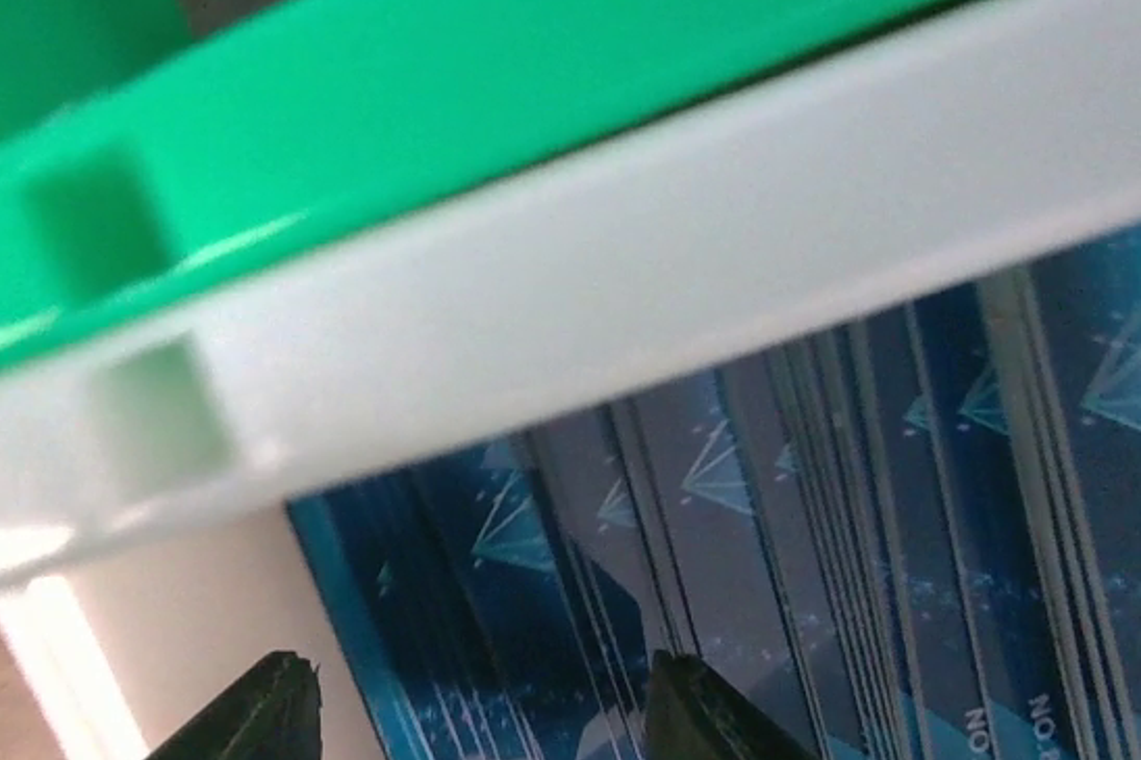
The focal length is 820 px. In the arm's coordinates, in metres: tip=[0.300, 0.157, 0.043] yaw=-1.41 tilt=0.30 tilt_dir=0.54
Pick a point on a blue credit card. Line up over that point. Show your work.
Blue credit card: at (1027, 731)
Spot straight below the gripper: (502, 623)
Offset right in the picture ≈ 0.074 m
Offset up in the picture ≈ -0.013 m
Picture right, in the arm's axes = (cos(yaw), sin(yaw)) = (cos(-1.41), sin(-1.41)) = (0.160, -0.987)
Picture up, in the arm's axes = (-sin(yaw), cos(yaw)) = (0.987, 0.160)
Move = offset right × picture right + offset up × picture up = 0.074 × (0.160, -0.987) + (-0.013) × (0.987, 0.160) = (-0.001, -0.075) m
Target = tip + move = (0.300, 0.157) + (-0.001, -0.075) = (0.299, 0.082) m
Distance to move = √((-0.001)² + (-0.075)²) = 0.075 m
Lined up to begin with (within 0.02 m)? 0.075 ≥ 0.02, so no
